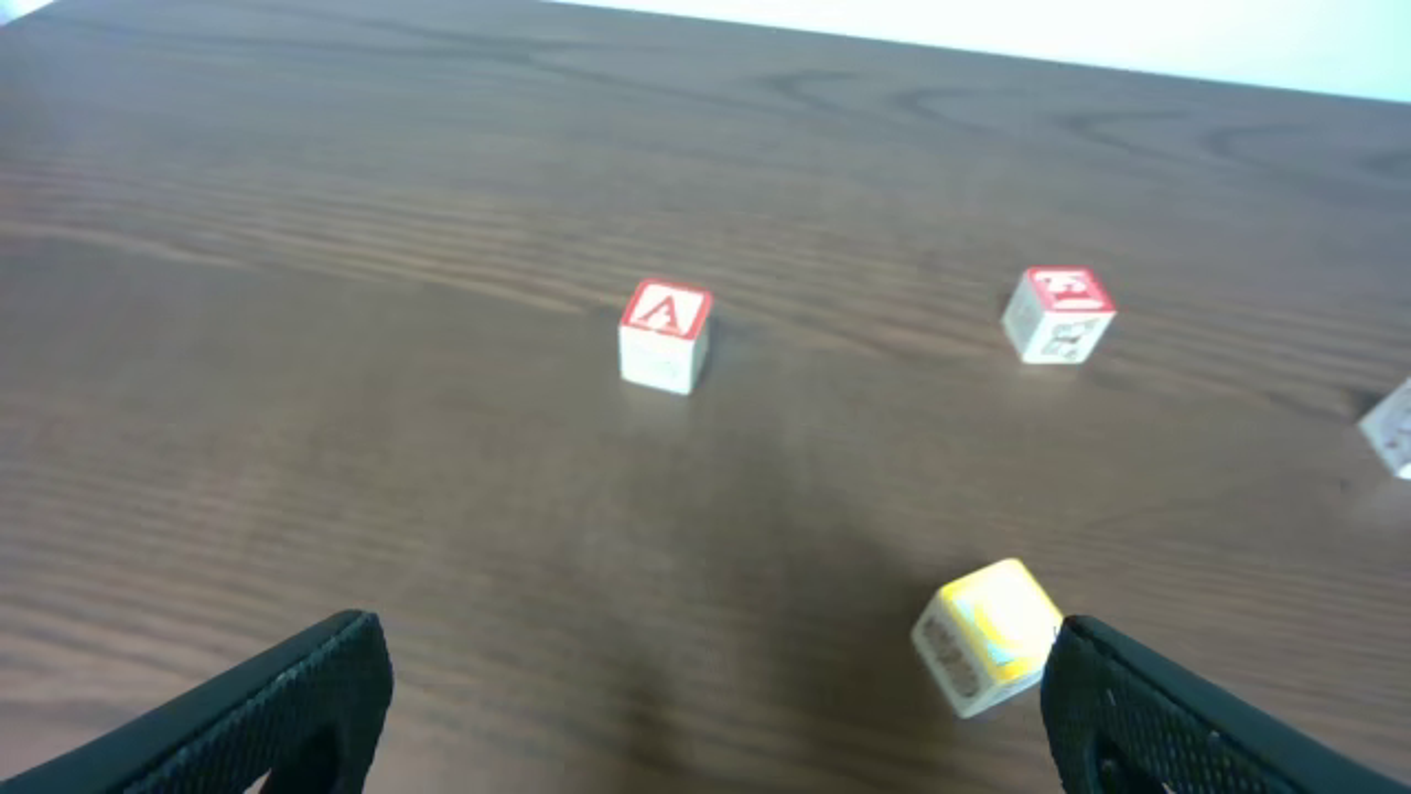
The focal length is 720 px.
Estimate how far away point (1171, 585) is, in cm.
24.9
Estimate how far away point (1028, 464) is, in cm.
28.0
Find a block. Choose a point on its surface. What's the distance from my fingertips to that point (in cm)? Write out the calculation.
Where the fingertips would meet: pixel (702, 652), depth ≈ 9.5 cm
Block: pixel (993, 618), depth ≈ 20.2 cm
Ahead = object depth − fingertip depth = 20.2 − 9.5 = 10.7 cm
Right of the fingertips ≈ 8.1 cm
Down from the fingertips ≈ 2.8 cm
Distance = √(ahead² + right² + down²) = √(10.7² + 8.1² + 2.8²) = 13.7 cm
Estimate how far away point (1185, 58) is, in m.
0.54
